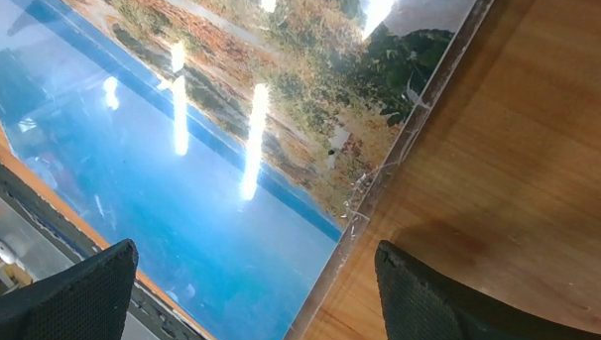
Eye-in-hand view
(1) Let me know whether the point at [172, 105] is farther from the camera than 10 centimetres. Write 1 for yes and 0 for no.
Solution: 1
(2) Between the point at [192, 174] and the point at [339, 56], what's closest to the camera? Reply in plain English.
Solution: The point at [339, 56] is nearer.
(3) Out of the point at [488, 56] and the point at [61, 250], which one is the farther away? Reply in plain English.
Solution: The point at [61, 250] is more distant.
(4) Work out how far the point at [424, 337] is from the camera's viewpoint. Reply in plain English.
Solution: I'd estimate 10.1 centimetres.
(5) Not the pixel distance, the real one: how far is the point at [578, 89] from the point at [192, 174]? Reply in plain English.
Solution: Close to 15.2 centimetres.
(6) what is distance of the point at [578, 89] to the camera
Reply in plain English.
Solution: About 9.2 centimetres from the camera.
